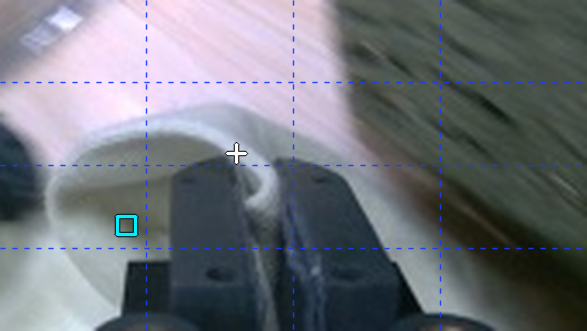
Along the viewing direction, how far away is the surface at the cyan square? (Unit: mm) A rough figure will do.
137

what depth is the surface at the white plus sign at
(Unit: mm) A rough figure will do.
112

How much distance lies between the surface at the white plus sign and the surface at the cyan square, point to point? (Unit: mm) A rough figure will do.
36

